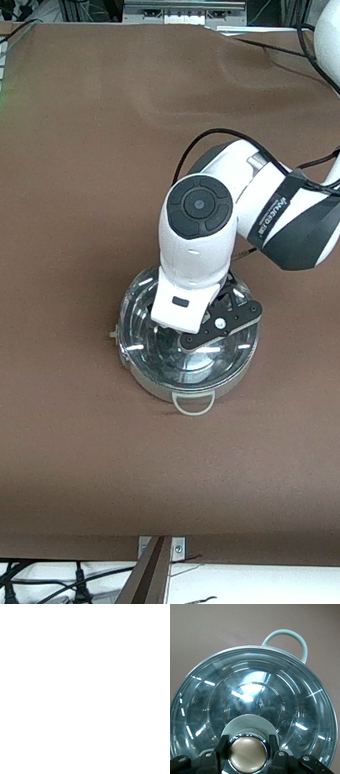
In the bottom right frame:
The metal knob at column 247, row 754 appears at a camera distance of 0.138m.
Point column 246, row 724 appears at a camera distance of 0.159m.
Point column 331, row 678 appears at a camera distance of 0.329m.
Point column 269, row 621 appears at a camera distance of 0.320m.
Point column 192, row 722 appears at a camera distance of 0.204m.
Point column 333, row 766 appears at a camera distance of 0.344m.
